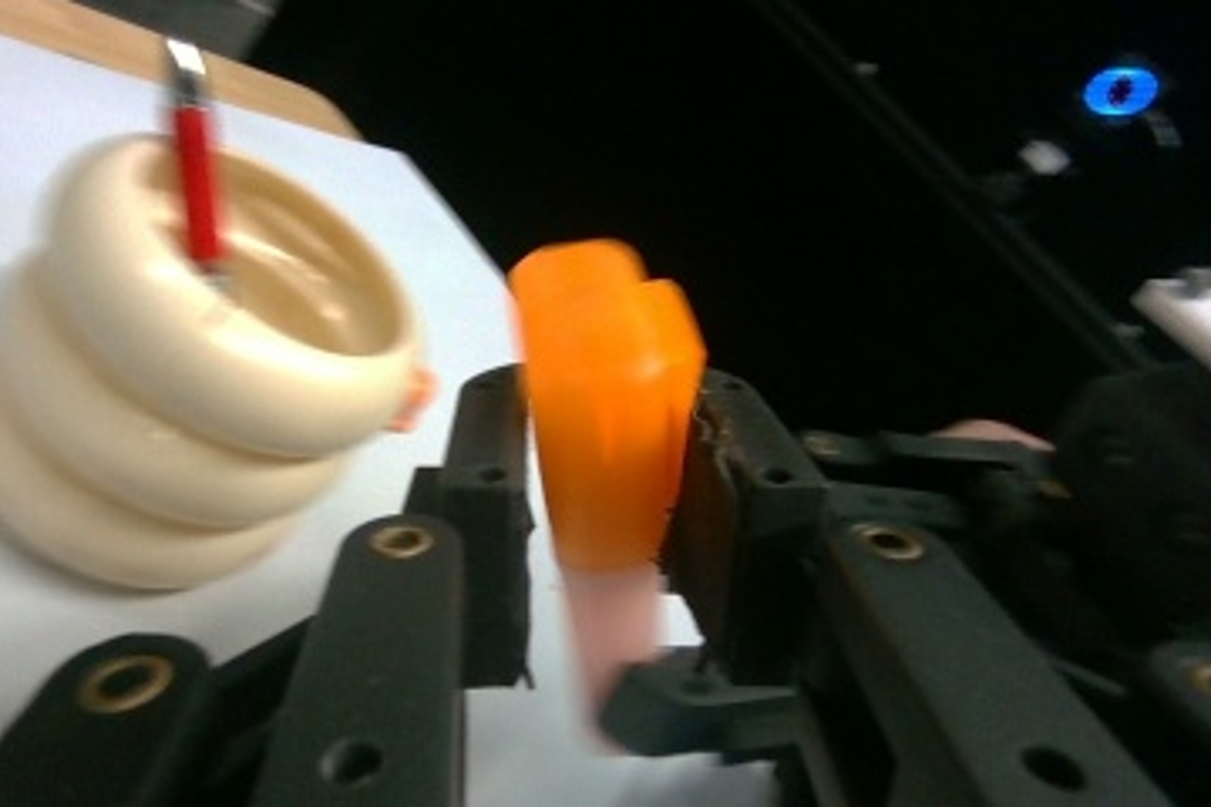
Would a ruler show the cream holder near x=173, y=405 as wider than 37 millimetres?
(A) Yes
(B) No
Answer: (A) Yes
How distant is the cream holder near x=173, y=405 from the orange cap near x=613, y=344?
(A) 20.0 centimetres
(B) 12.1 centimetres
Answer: (B) 12.1 centimetres
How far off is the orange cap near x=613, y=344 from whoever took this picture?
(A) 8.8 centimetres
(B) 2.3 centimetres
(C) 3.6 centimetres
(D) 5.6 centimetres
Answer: (A) 8.8 centimetres
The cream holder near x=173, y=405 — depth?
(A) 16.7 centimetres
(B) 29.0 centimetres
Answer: (A) 16.7 centimetres
